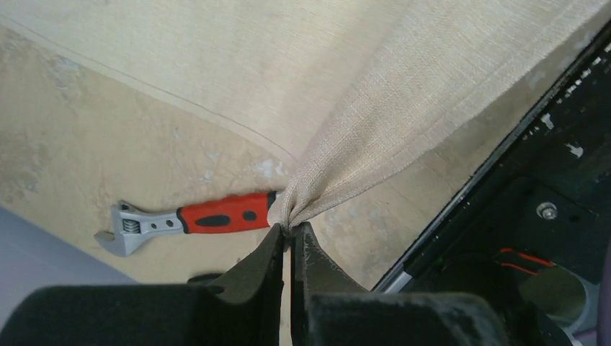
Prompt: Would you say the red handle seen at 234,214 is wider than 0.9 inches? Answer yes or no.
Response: yes

